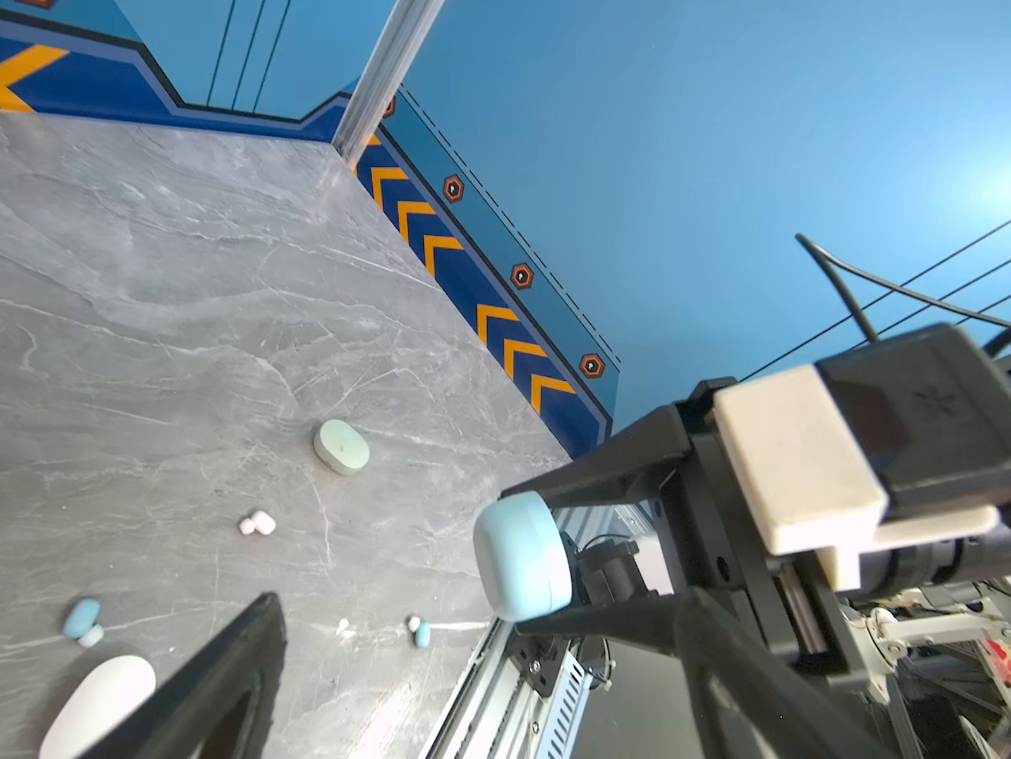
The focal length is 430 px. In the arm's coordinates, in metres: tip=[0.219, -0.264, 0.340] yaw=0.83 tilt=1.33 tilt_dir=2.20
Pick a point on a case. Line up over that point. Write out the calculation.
Case: at (520, 559)
Spot straight below the gripper: (164, 753)
Offset right in the picture ≈ 0.036 m
Offset up in the picture ≈ 0.029 m
Picture right, in the arm's axes = (cos(yaw), sin(yaw)) = (cos(0.83), sin(0.83)) = (0.675, 0.738)
Picture up, in the arm's axes = (-sin(yaw), cos(yaw)) = (-0.738, 0.675)
Move = offset right · picture right + offset up · picture up = 0.036 · (0.675, 0.738) + 0.029 · (-0.738, 0.675) = (0.003, 0.046) m
Goal = tip + move = (0.219, -0.264) + (0.003, 0.046) = (0.222, -0.218) m
Length of the move = √(0.003² + 0.046²) = 0.046 m
Lined up before the move (within 0.02 m)? 0.046 ≥ 0.02, so no
